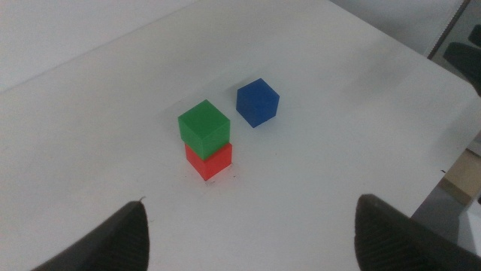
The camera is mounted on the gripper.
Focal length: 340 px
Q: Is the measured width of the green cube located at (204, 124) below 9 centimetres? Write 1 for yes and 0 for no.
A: 1
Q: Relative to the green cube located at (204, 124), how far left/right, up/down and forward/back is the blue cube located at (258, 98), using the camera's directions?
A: Right: 7.3 centimetres, up: 4.5 centimetres and forward: 9.4 centimetres.
